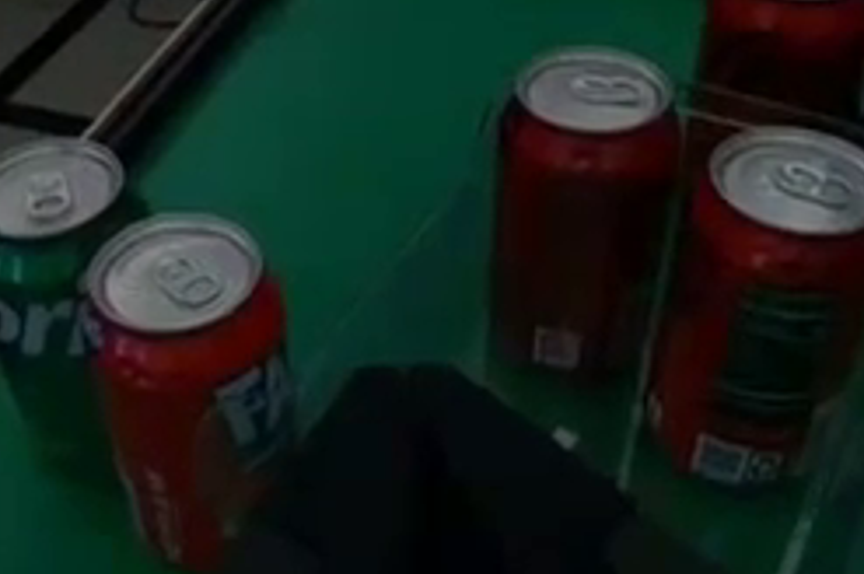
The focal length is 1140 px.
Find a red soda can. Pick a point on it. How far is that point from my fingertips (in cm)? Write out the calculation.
Where the fingertips would meet: at (393, 422), depth ≈ 11.0 cm
Red soda can: at (781, 264), depth ≈ 34.4 cm
Ahead = object depth - fingertip depth = 34.4 - 11.0 = 23.4 cm
Right of the fingertips ≈ 14.0 cm
Down from the fingertips ≈ -0.7 cm
Straight-line distance = sqrt(ahead^2 + right^2 + down^2) = sqrt(23.4^2 + 14.0^2 + (-0.7)^2) = 27.3 cm
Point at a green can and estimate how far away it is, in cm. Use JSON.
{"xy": [50, 197], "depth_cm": 38.9}
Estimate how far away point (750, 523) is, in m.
0.412
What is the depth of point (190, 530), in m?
0.392
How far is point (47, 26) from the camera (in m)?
2.537
